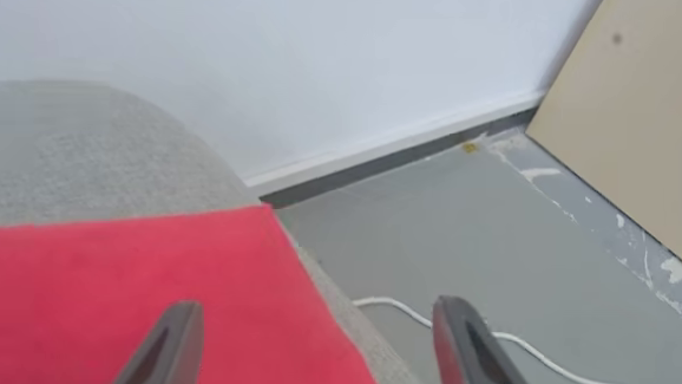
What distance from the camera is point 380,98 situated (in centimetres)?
76.7

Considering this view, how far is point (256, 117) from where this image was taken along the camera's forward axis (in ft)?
2.12

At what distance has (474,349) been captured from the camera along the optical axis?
92mm

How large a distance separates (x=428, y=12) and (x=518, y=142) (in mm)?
465

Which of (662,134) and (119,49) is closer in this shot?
(119,49)

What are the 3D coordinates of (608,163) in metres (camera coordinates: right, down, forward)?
(0.451, -0.046, 1.000)

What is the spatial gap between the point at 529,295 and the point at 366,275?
0.24 m

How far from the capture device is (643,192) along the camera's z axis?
970 mm

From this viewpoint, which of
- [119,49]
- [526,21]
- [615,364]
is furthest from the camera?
[526,21]

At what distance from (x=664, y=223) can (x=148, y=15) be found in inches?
33.47

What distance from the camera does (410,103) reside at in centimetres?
81.6

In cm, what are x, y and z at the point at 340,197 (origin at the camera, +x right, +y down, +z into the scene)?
(0.0, 1.0, 86.5)

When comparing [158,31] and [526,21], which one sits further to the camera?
[526,21]

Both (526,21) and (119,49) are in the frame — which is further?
(526,21)

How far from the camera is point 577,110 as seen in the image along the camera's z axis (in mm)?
1015

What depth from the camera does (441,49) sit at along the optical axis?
0.77m

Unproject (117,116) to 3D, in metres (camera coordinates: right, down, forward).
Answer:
(-0.122, -0.040, 0.329)

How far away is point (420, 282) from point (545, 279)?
0.21 metres

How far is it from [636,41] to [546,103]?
174mm

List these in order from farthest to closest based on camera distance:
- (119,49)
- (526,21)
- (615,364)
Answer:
(526,21) → (615,364) → (119,49)

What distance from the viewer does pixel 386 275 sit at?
0.77 m

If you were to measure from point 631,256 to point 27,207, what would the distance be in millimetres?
929

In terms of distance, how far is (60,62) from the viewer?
47.5 centimetres
